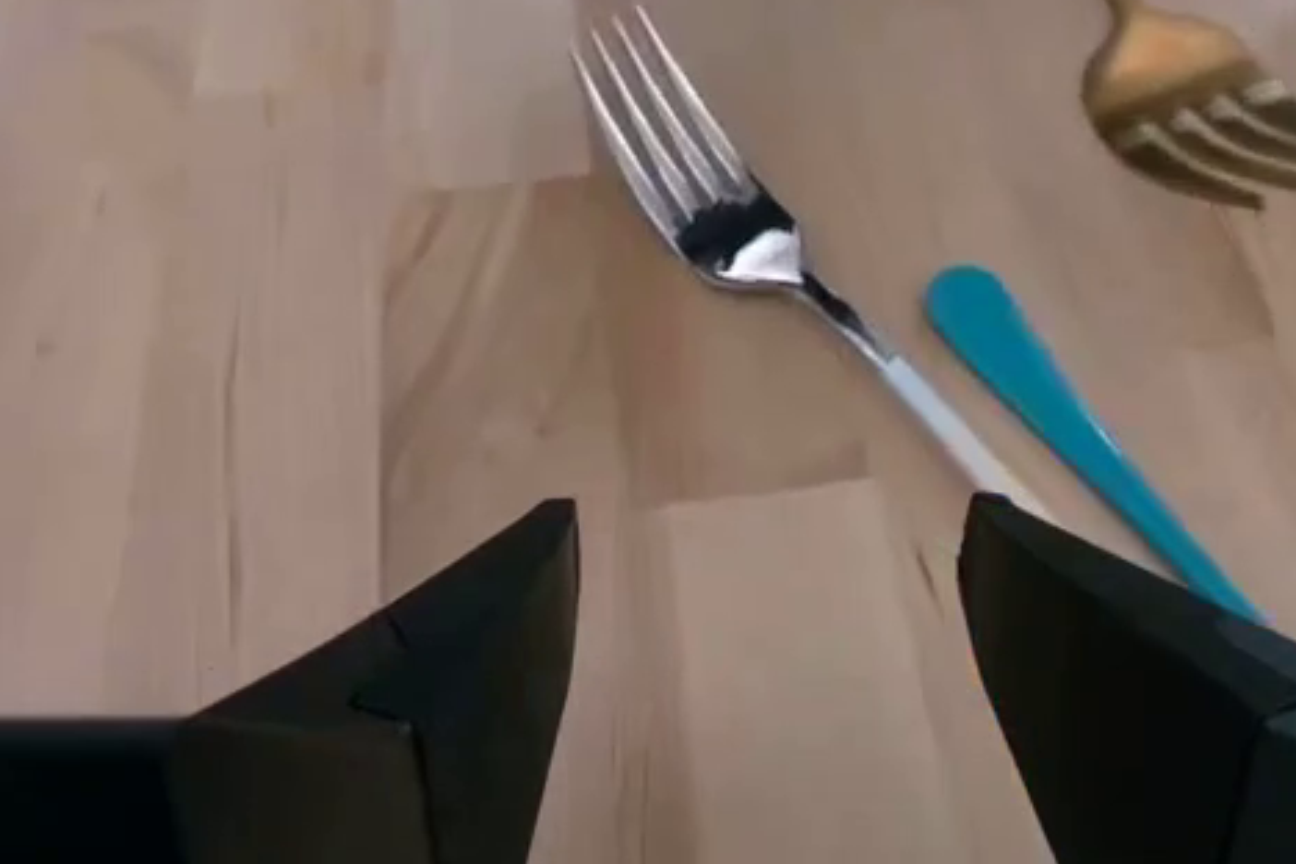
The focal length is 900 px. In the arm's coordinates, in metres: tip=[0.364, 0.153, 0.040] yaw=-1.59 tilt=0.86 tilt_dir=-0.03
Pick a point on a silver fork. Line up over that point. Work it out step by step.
Silver fork: pixel (710, 206)
Going straight down, the gripper lands at: (754, 632)
Offset right in the image ≈ -0.008 m
Offset up in the image ≈ 0.090 m
Image right, in the arm's axes = (cos(yaw), sin(yaw)) = (cos(-1.59), sin(-1.59)) = (-0.019, -1.000)
Image up, in the arm's axes = (-sin(yaw), cos(yaw)) = (1.000, -0.019)
Move = offset right × image right + offset up × image up = -0.008 × (-0.019, -1.000) + 0.090 × (1.000, -0.019) = (0.090, 0.006) m
Target = tip + move = (0.364, 0.153) + (0.090, 0.006) = (0.454, 0.159) m
Distance to move = √(0.090² + 0.006²) = 0.090 m
Lined up to begin with (within 0.02 m)? 0.090 ≥ 0.02, so no
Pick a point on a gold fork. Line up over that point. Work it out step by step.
Gold fork: pixel (1203, 120)
Going straight down, the gripper lands at: (754, 632)
Offset right in the image ≈ 0.112 m
Offset up in the image ≈ 0.121 m
Image right, in the arm's axes = (cos(yaw), sin(yaw)) = (cos(-1.59), sin(-1.59)) = (-0.019, -1.000)
Image up, in the arm's axes = (-sin(yaw), cos(yaw)) = (1.000, -0.019)
Move = offset right × image right + offset up × image up = 0.112 × (-0.019, -1.000) + 0.121 × (1.000, -0.019) = (0.119, -0.114) m
Target = tip + move = (0.364, 0.153) + (0.119, -0.114) = (0.483, 0.039) m
Distance to move = √(0.119² + (-0.114)²) = 0.165 m
Lined up to begin with (within 0.02 m)? 0.165 ≥ 0.02, so no
